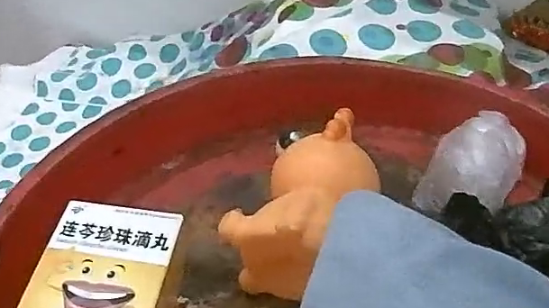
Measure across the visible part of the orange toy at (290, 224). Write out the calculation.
Actual span ≈ 7.4 cm
Endpoints: (239, 283), (359, 147)
Apparent span = √((359 - 239)² + (283 - 147)²) = 181 px
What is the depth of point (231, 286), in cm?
23.6
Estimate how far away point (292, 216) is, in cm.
19.9
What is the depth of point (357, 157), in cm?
22.3
